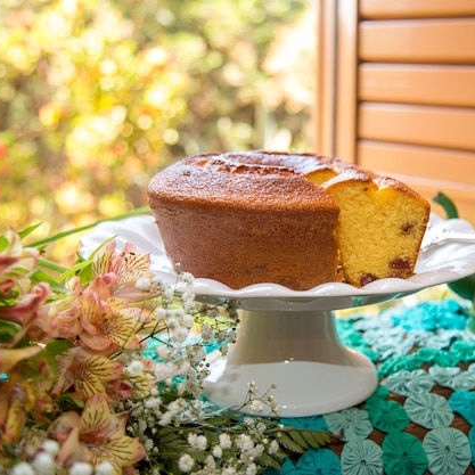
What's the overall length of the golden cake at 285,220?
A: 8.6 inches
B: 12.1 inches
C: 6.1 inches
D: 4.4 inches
A
